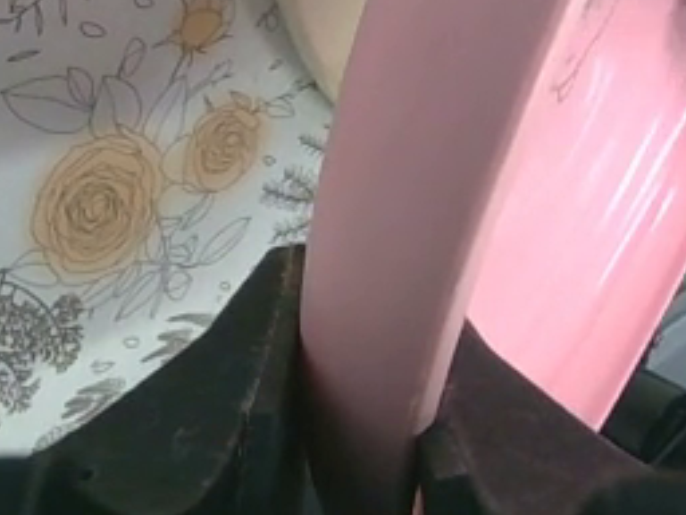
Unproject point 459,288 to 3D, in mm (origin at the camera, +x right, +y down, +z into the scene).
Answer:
(10, 2, 88)

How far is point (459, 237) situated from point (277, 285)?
46mm

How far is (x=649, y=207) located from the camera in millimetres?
236

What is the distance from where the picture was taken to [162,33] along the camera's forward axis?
264 millimetres

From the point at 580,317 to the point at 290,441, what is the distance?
0.132 m

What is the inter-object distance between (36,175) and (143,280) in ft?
0.169

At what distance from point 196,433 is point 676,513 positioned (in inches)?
2.25

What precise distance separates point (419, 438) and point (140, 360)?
0.743ft

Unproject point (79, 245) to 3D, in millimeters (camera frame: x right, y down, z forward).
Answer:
(-68, -4, 272)

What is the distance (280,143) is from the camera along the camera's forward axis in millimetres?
313

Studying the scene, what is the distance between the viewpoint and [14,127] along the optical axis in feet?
0.800

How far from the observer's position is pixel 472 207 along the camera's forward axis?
8.4 cm

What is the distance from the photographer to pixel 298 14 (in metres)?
0.282

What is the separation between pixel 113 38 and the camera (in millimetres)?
253

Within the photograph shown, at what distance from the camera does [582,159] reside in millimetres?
206

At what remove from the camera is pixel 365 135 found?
95 mm

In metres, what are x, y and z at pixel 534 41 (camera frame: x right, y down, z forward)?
(0.014, -0.016, 0.077)
